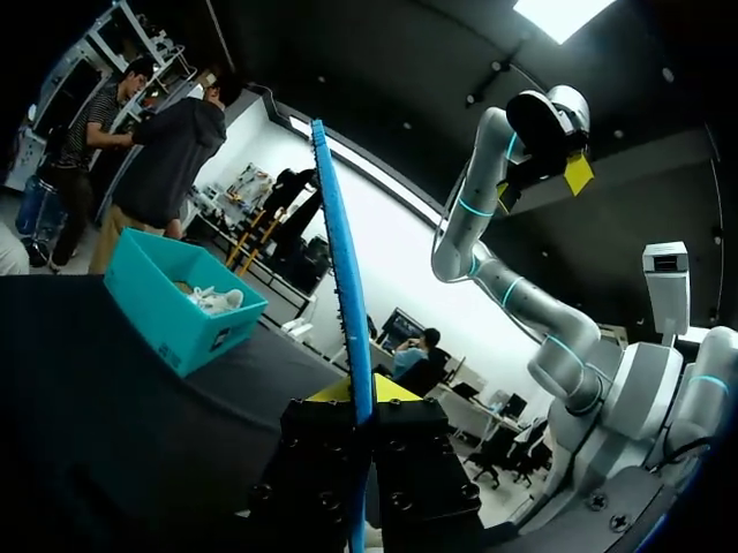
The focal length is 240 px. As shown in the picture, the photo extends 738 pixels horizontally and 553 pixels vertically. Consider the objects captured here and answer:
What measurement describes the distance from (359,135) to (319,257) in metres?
1.778

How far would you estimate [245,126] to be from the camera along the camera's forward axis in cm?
272.7

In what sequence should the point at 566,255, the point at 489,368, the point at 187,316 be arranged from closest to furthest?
the point at 187,316, the point at 566,255, the point at 489,368

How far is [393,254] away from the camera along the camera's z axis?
3.307 m

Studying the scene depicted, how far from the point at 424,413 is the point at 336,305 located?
10.364 ft

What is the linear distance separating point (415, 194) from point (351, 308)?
3160 mm

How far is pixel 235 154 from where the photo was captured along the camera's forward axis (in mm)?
3028

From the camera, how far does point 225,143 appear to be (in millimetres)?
2634

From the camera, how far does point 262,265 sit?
2594 mm

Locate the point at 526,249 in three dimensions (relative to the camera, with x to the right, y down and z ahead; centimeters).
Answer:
(241.8, -50.1, 311.0)

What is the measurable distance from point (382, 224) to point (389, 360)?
5.969ft

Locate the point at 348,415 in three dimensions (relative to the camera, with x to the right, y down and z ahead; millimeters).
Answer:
(-6, 44, 72)

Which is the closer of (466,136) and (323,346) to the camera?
(466,136)

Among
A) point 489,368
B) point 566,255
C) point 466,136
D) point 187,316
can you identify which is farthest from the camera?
point 489,368

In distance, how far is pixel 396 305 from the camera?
3304 millimetres

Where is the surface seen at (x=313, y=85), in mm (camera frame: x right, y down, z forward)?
(-815, -2964, 2716)

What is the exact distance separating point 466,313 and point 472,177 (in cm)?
328.8

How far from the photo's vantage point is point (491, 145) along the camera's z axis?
399 mm

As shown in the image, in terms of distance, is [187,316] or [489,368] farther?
[489,368]

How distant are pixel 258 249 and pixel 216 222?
0.948 m

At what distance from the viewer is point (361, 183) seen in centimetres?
326.9

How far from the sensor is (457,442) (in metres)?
3.065
